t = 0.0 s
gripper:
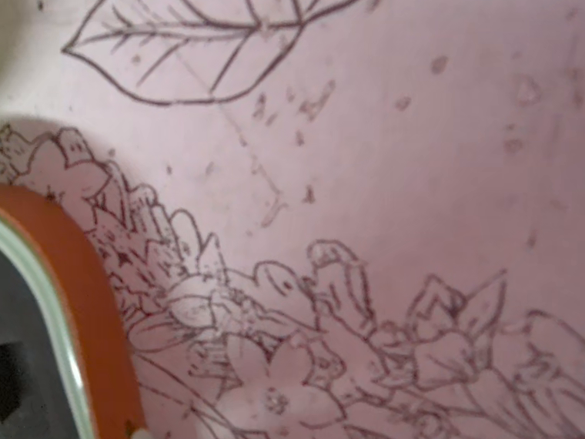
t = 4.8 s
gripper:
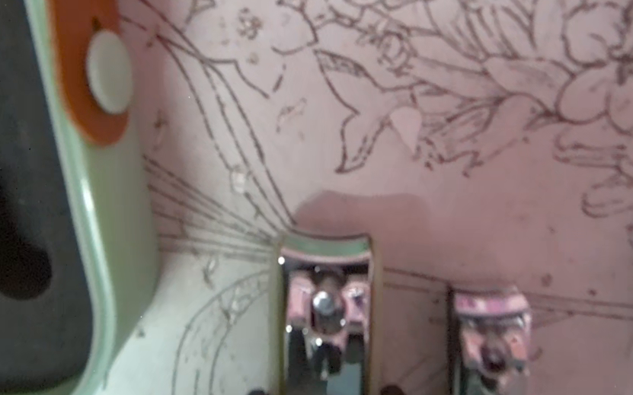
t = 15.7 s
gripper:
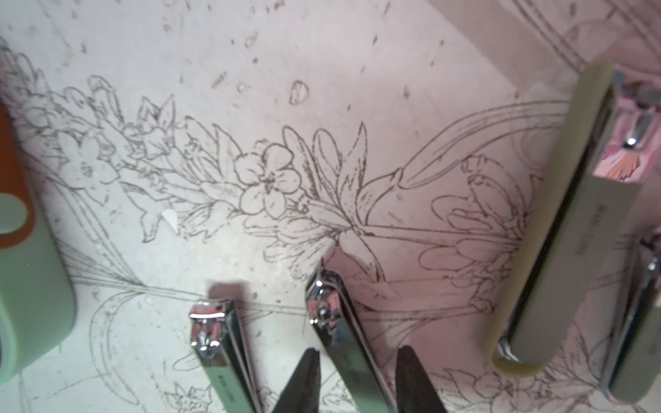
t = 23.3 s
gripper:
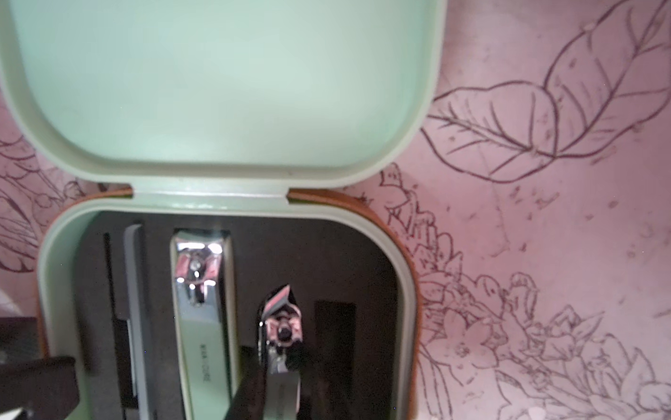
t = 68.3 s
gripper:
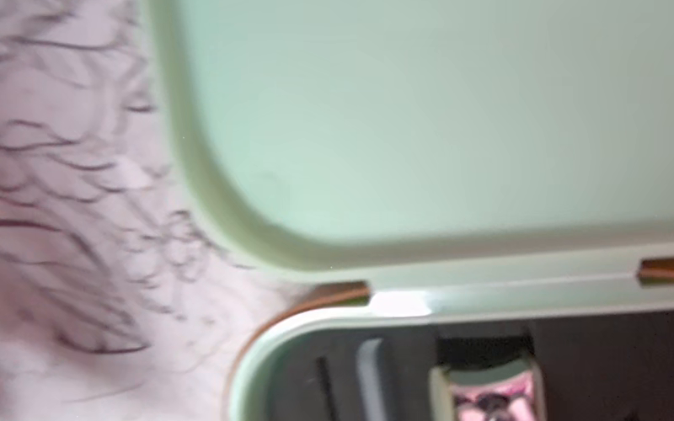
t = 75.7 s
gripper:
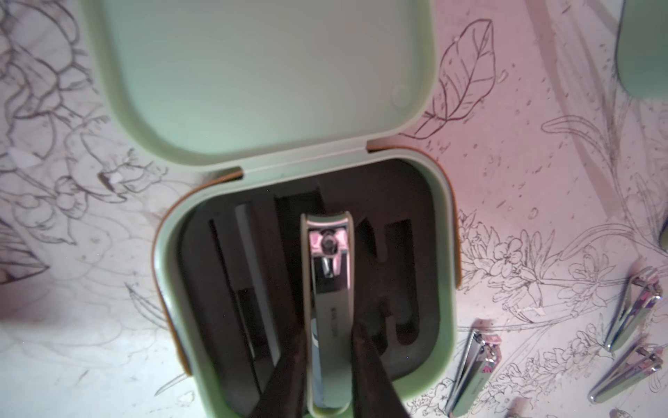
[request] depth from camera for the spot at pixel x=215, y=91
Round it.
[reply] The scene depth at the spot at pixel x=215, y=91 is 8 cm.
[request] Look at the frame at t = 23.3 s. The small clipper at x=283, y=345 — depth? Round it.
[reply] The small clipper at x=283, y=345 lies at roughly 9 cm from the camera.
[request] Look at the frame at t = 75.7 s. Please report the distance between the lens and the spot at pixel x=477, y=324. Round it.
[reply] The distance from the camera to the spot at pixel x=477, y=324 is 14 cm.
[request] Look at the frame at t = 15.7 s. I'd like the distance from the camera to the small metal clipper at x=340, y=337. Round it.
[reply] The small metal clipper at x=340, y=337 sits 9 cm from the camera.
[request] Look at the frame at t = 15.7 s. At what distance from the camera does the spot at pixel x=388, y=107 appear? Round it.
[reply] The spot at pixel x=388, y=107 is at a depth of 8 cm.
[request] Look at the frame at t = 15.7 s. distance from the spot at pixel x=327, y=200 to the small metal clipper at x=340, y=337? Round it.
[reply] The distance from the spot at pixel x=327, y=200 to the small metal clipper at x=340, y=337 is 4 cm.
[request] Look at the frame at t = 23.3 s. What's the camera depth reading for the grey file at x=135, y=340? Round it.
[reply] Looking through the camera, the grey file at x=135, y=340 is about 9 cm away.
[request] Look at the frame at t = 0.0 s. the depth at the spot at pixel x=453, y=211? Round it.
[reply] The z-distance from the camera to the spot at pixel x=453, y=211 is 9 cm.
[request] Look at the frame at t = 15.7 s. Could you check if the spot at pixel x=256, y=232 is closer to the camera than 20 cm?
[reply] Yes.
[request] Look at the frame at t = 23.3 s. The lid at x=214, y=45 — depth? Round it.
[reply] The camera sees the lid at x=214, y=45 at a depth of 7 cm.
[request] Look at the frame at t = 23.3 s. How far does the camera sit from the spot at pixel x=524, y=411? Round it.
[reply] The spot at pixel x=524, y=411 has a depth from the camera of 11 cm.
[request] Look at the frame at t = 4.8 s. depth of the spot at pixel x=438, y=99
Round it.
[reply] Looking through the camera, the spot at pixel x=438, y=99 is about 8 cm away.
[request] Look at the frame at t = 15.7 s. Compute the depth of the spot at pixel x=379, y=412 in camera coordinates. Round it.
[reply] From where the picture was taken, the spot at pixel x=379, y=412 is about 10 cm away.
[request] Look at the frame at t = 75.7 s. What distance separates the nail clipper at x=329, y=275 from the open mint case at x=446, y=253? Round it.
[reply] The direct distance between the nail clipper at x=329, y=275 and the open mint case at x=446, y=253 works out to 5 cm.
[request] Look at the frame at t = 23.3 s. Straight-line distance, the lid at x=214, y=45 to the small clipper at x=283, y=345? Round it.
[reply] As the crow flies, the lid at x=214, y=45 to the small clipper at x=283, y=345 is 8 cm.
